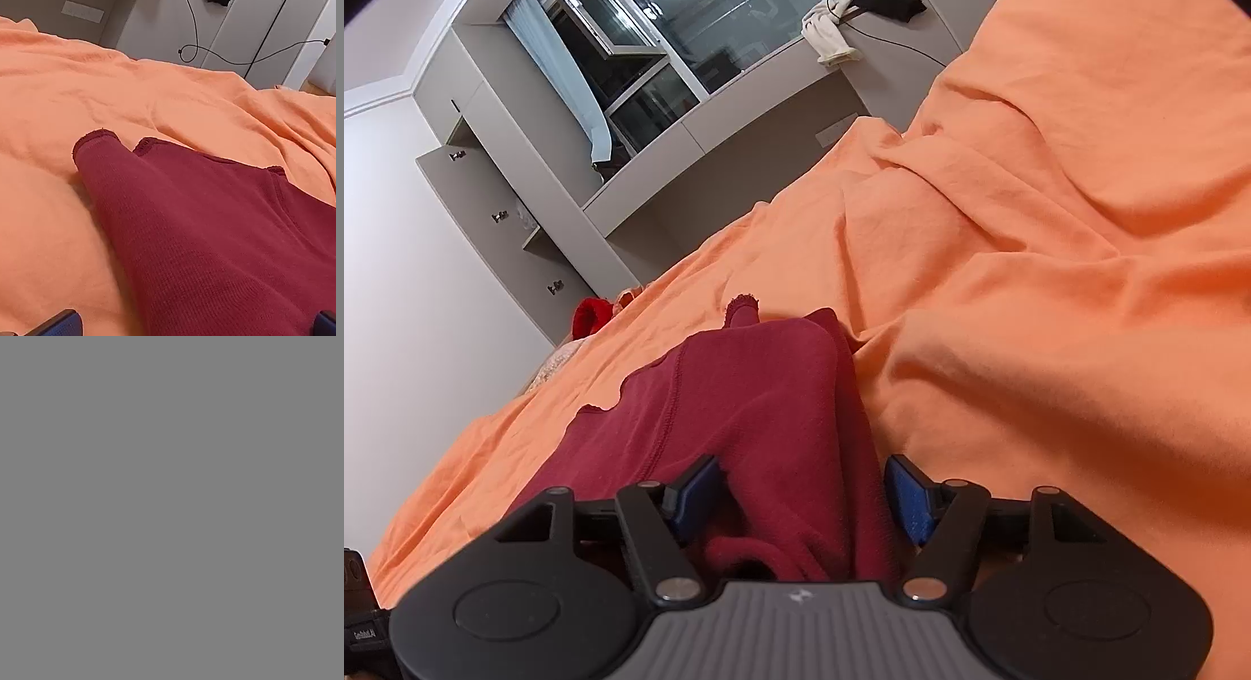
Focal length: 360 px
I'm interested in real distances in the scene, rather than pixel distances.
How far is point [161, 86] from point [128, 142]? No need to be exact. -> 9 in
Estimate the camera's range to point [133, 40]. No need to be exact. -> 67 in
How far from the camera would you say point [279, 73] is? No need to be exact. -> 78 in
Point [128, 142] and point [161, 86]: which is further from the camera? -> point [161, 86]
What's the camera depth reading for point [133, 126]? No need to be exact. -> 14 in
